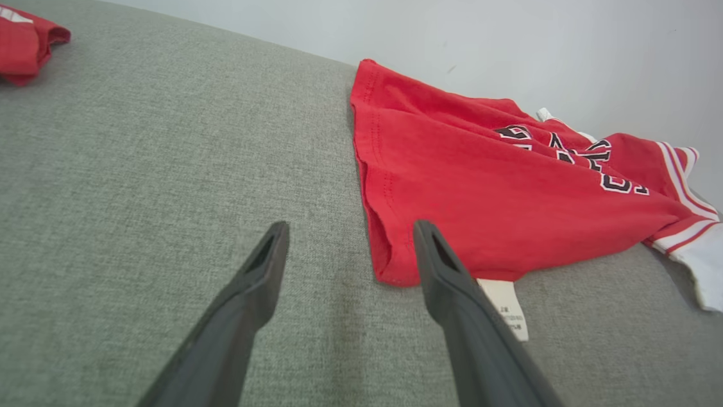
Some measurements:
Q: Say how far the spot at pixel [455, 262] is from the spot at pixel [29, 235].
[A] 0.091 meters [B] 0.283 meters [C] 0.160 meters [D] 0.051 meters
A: C
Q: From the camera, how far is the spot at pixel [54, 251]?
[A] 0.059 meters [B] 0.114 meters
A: B
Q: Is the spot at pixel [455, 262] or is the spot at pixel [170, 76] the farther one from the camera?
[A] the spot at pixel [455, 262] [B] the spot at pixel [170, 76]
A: B
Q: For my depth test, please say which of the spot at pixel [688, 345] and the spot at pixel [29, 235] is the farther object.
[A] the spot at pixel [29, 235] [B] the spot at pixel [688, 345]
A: B
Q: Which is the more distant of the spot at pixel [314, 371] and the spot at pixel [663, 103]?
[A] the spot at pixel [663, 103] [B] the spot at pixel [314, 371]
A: A
